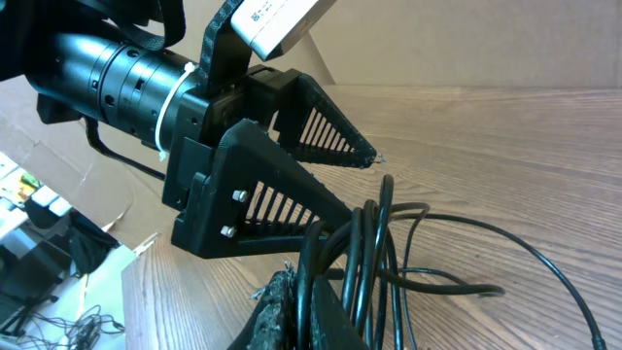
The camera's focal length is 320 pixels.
(1) the depth at the spot at [56, 243]?
Solution: 3085mm.
(2) Camera-to-spot at [386, 114] range?
Solution: 703mm.
(3) What distance is the spot at [37, 118] from the camera at?
Solution: 678mm.
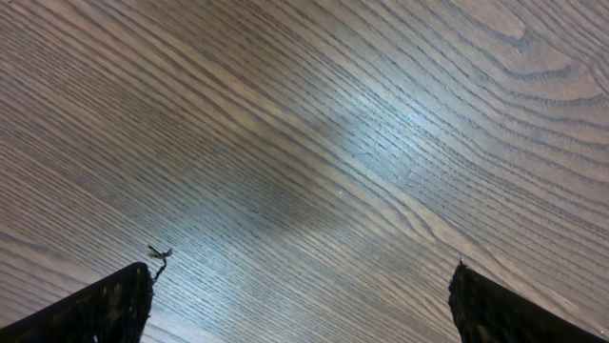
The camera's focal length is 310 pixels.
(4) the depth at the spot at [307, 300]?
Solution: 218mm.
(5) Camera-to-spot at [246, 28] range?
Solution: 178mm.
(6) What distance is the spot at [297, 290] from the camera at?
Solution: 216mm.
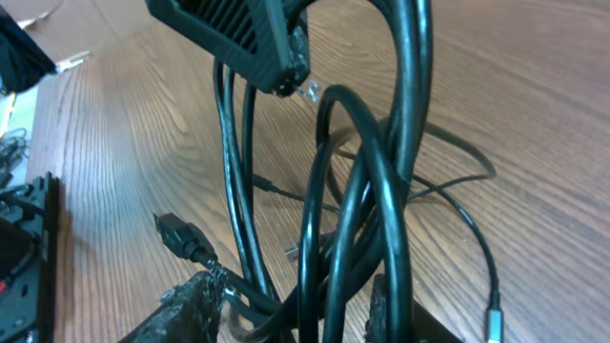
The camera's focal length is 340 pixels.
(7) the depth at the spot at [533, 33]?
Solution: 437mm.
(8) Camera-to-spot at [85, 164] range?
Solution: 508mm.
(9) What distance is the spot at [297, 8] from the camera at?
Solution: 124mm.
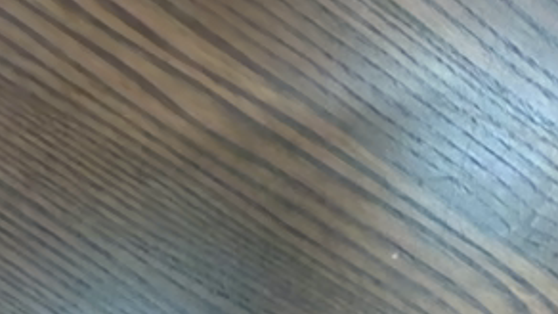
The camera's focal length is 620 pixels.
(10) the depth at the spot at [81, 305]?
Solution: 203mm.
(11) Camera-to-spot at [325, 18] range?
Solution: 189mm.
(12) What distance is the spot at [236, 16] from the camera at?
Solution: 190mm.
